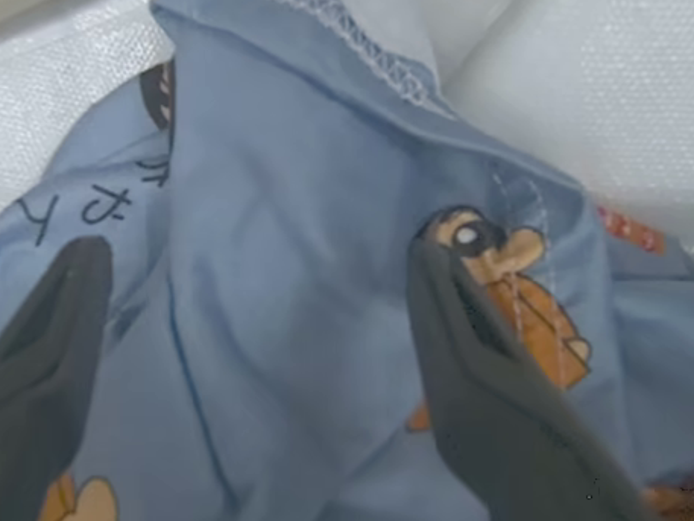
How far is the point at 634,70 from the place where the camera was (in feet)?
0.48

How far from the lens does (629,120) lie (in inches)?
5.95

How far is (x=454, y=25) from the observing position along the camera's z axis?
0.15 m

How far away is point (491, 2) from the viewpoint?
0.487ft

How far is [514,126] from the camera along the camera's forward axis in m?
0.15

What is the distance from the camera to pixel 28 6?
146 mm

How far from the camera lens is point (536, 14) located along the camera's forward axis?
0.484ft

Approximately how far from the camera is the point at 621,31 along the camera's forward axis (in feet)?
0.47
